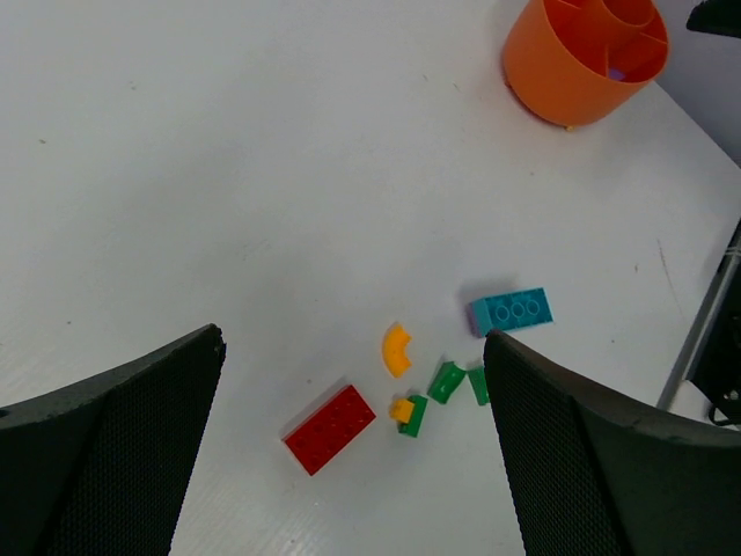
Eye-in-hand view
Estimate the red brick located at (330, 429)'s real width, not how big it looks in the image. (in cm)
3 cm
How long is the red brick located at (330, 429), measured along its longest visible side? (in cm)
6 cm
depth of the red brick located at (330, 429)
(in cm)
33 cm
